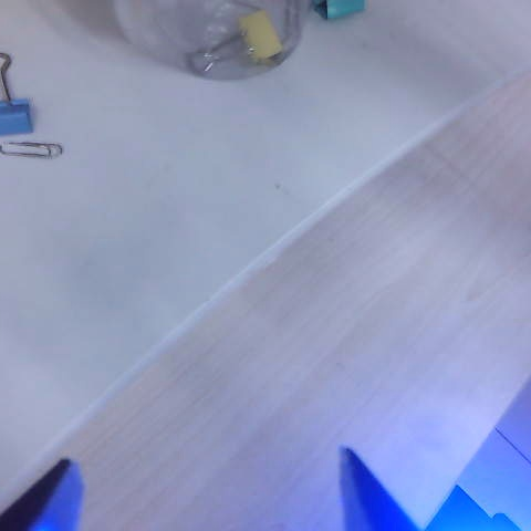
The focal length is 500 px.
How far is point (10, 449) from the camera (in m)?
0.19
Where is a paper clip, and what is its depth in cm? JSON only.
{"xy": [32, 147], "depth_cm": 23.9}
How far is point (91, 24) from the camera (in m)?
0.27
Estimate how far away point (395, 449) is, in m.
0.28
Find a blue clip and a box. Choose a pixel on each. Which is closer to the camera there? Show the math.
Blue clip: at (1, 112), depth ≈ 23.6 cm
Box: at (209, 34), depth ≈ 28.1 cm
Comparison: 23.6 < 28.1
Closer: blue clip
